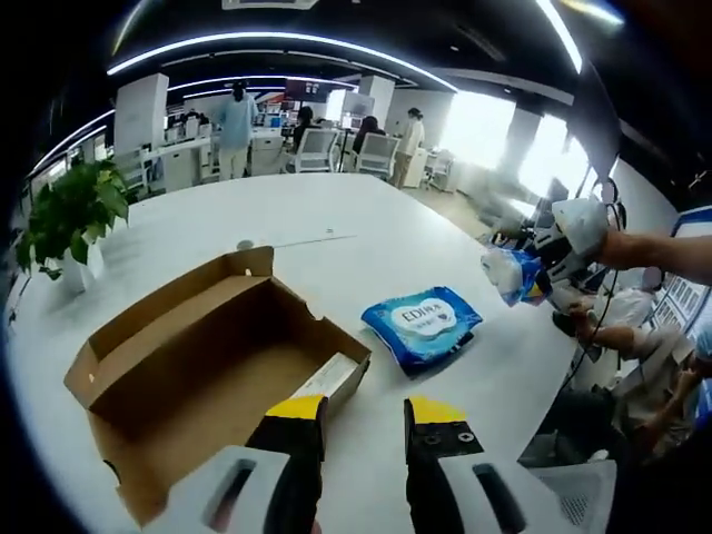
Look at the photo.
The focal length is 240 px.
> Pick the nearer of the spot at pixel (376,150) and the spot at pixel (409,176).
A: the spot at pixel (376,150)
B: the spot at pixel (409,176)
A: the spot at pixel (376,150)
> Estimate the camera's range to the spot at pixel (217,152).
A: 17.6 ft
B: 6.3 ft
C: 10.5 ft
B: 6.3 ft
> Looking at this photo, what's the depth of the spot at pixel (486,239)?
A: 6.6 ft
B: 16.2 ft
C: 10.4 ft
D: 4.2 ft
A: 6.6 ft
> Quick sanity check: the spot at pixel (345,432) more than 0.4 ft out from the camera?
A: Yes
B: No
A: Yes
